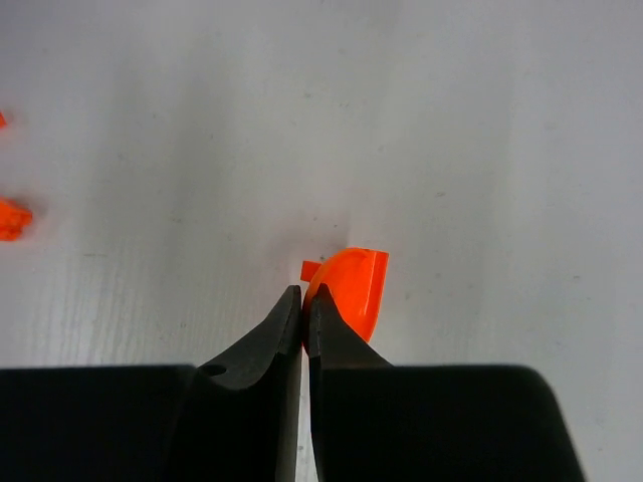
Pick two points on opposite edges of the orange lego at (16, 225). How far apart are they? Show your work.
Real span ≈ 1.5 cm
Endpoints: (16, 205), (16, 238)
Apparent span = 238 - 205 = 33 px
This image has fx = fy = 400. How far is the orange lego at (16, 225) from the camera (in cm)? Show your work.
Distance = focal length * real span / apparent span = 400 * 1.5 / 33 = 18.2 cm
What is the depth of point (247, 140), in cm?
19.5
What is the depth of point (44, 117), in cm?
18.1
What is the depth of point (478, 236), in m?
0.212
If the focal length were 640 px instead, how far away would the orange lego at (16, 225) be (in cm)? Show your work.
Distance = focal length * real span / apparent span = 640 * 1.5 / 33 = 29.1 cm
